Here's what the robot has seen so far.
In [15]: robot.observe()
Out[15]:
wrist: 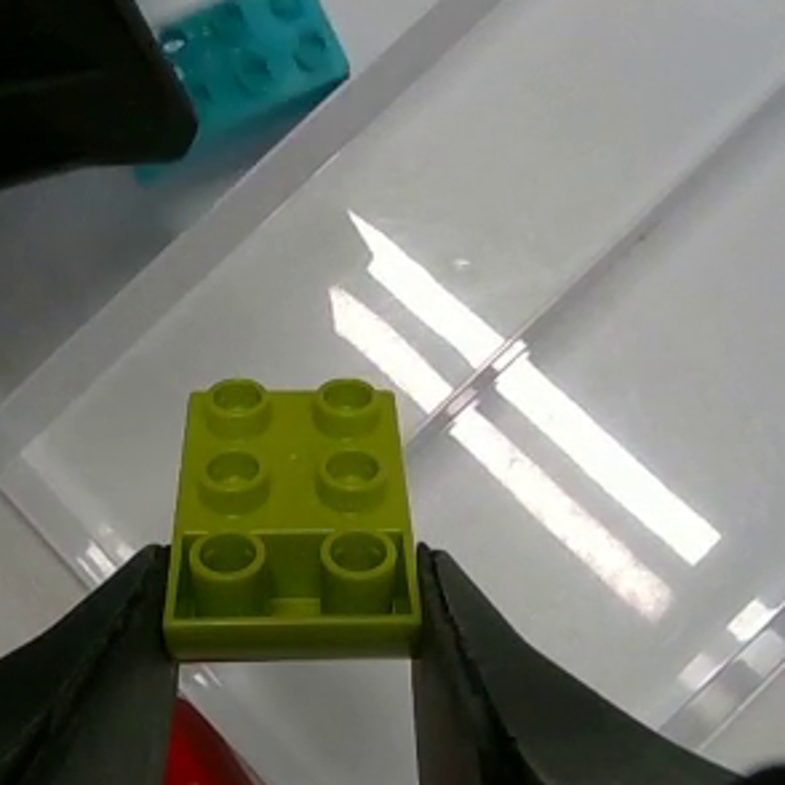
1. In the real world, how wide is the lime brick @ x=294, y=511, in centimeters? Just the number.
3.1
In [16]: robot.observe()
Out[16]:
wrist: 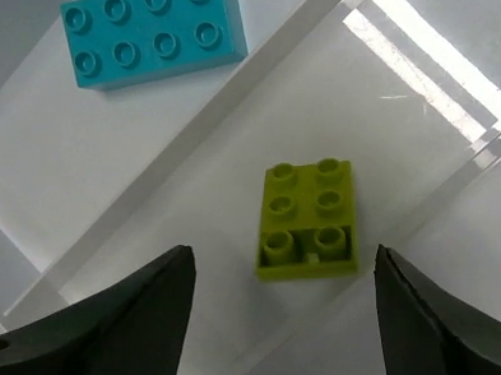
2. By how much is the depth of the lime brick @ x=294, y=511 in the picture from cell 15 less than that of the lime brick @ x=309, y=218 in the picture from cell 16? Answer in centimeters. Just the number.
2.9
